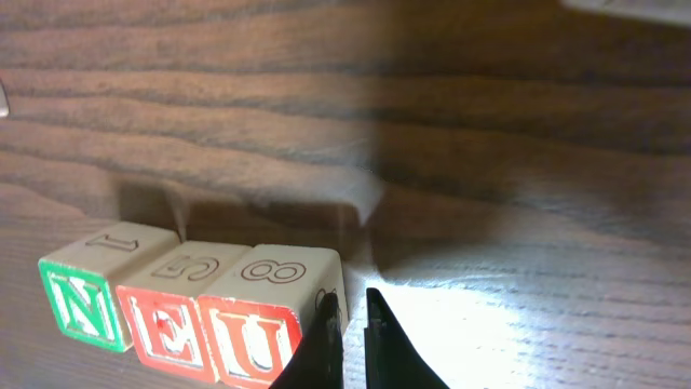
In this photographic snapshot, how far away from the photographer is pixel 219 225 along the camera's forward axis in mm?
121

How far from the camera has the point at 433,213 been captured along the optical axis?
0.311ft

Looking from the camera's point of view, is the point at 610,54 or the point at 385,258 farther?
the point at 385,258

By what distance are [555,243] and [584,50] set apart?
0.147 feet

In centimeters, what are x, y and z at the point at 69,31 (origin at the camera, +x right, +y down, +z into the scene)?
(-9.0, -5.3, 11.5)

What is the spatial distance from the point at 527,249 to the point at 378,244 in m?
0.039

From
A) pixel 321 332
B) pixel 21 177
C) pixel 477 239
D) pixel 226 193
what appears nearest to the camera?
pixel 321 332

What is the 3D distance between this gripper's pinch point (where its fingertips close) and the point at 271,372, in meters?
0.023

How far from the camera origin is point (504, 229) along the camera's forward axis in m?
0.090

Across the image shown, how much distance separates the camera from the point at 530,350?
0.098 m

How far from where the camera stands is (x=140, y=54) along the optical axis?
0.357 feet

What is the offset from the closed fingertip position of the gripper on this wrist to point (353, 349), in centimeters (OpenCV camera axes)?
(0.4, 1.9, 2.4)

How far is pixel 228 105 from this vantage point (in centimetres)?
10.5

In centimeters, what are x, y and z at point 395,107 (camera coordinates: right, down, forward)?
(1.4, -2.2, 8.9)

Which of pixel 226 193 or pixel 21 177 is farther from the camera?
pixel 21 177

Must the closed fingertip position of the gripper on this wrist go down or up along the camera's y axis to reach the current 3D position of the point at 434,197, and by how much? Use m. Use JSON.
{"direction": "up", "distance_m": 0.034}

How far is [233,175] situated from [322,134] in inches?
1.35

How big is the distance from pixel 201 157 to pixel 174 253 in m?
0.034

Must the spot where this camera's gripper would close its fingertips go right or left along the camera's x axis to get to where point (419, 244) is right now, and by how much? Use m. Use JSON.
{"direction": "right", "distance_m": 0.022}

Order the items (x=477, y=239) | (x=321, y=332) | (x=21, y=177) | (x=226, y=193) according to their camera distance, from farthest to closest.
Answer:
(x=21, y=177), (x=226, y=193), (x=477, y=239), (x=321, y=332)

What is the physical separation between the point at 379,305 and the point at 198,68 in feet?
0.277

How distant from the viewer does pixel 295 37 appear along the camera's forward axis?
92 mm

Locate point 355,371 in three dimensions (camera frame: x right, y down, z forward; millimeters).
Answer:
(5, 62, 122)

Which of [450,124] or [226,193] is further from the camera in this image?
[226,193]

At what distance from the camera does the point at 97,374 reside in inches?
7.13

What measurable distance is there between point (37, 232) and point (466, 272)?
0.602 feet

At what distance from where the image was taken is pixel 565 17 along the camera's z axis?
0.072 metres
